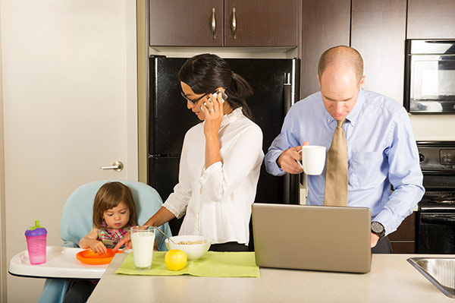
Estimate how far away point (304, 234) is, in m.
1.400
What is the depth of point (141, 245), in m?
1.458
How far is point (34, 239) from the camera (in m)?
1.936
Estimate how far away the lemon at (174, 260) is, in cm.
145.5
